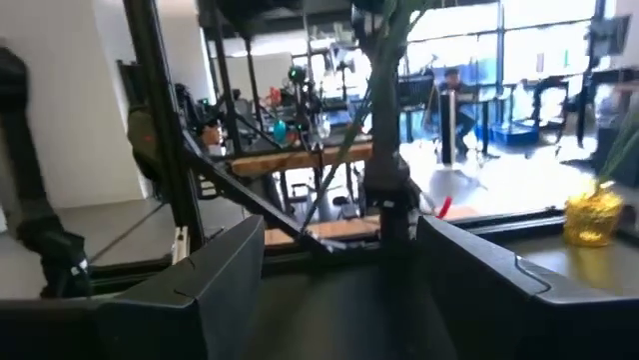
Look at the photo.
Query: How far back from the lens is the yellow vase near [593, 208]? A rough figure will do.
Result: 51 centimeters
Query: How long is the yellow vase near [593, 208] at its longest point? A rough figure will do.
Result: 10 centimeters
